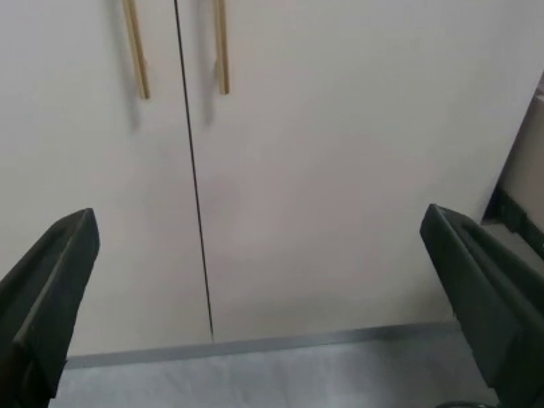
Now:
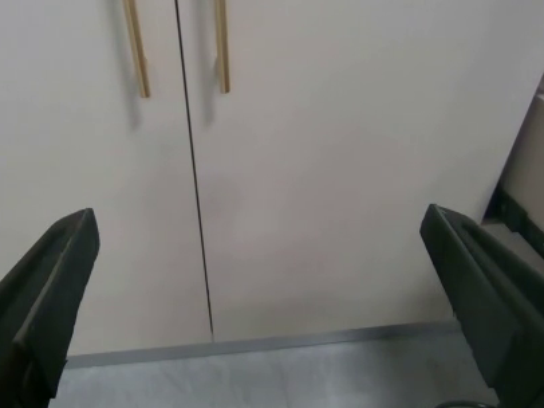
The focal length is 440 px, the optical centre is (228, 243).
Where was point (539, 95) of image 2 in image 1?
[538, 96]
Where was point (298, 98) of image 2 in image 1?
[297, 100]
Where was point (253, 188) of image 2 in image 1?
[253, 189]
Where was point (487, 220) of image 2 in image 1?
[486, 221]
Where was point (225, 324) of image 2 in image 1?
[226, 324]
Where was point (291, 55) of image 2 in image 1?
[290, 57]
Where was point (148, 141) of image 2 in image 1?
[147, 143]
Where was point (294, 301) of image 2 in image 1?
[293, 302]
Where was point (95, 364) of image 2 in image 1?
[96, 364]
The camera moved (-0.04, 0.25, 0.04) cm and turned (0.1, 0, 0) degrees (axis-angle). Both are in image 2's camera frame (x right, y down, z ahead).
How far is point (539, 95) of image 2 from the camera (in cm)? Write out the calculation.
Same point in image 1: (538, 96)
Lens distortion: too large to triangulate
Estimated depth ≈ 52.4 cm
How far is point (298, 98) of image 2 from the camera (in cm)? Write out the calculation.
Same point in image 1: (297, 100)
Lens distortion: small
Without the rotation = (297, 100) rotated by (-0.1, 0, 0) degrees = (297, 101)
Parallax in y = 101 - 98 = 3 px, too small to triangulate
Estimated depth ≈ 48.2 cm
